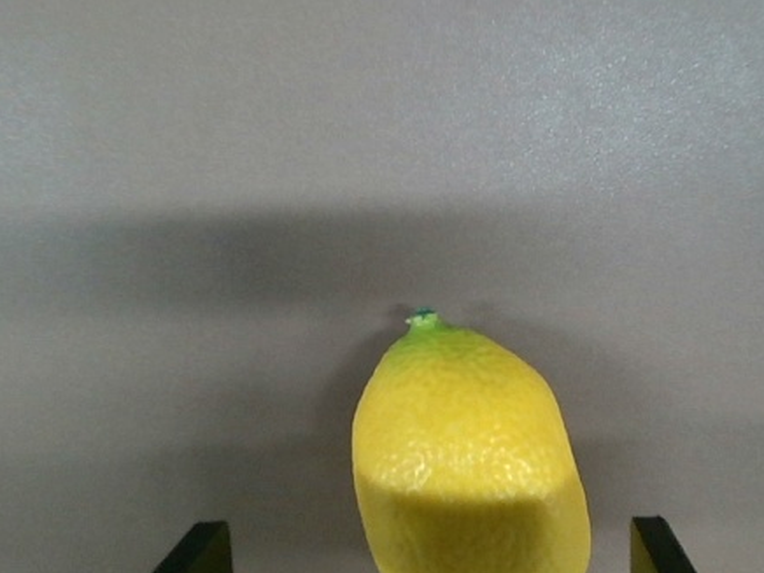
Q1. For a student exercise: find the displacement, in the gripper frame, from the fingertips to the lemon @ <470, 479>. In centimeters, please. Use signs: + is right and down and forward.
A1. 0.9, -1.4, -0.3

